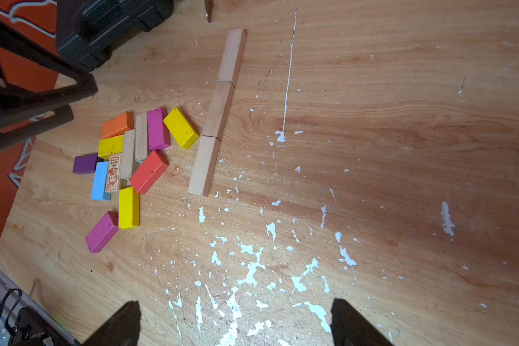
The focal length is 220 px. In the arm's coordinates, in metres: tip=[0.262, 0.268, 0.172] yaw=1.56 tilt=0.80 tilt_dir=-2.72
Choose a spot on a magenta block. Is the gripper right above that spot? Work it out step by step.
Magenta block: pixel (102, 231)
Spot straight below the gripper: (295, 274)
Error right in the picture ≈ -0.291 m
Error up in the picture ≈ 0.048 m
Picture right, in the arm's axes = (cos(yaw), sin(yaw)) = (cos(1.56), sin(1.56)) = (0.011, 1.000)
Picture up, in the arm's axes = (-sin(yaw), cos(yaw)) = (-1.000, 0.011)
Move = error right · picture right + error up · picture up = -0.291 · (0.011, 1.000) + 0.048 · (-1.000, 0.011) = (-0.051, -0.290) m
New position = tip + move = (0.262, 0.268) + (-0.051, -0.290) = (0.211, -0.022) m
Length of the move = √((-0.051)² + (-0.290)²) = 0.294 m
Lined up (within 0.02 m)? 0.294 ≥ 0.02, so no
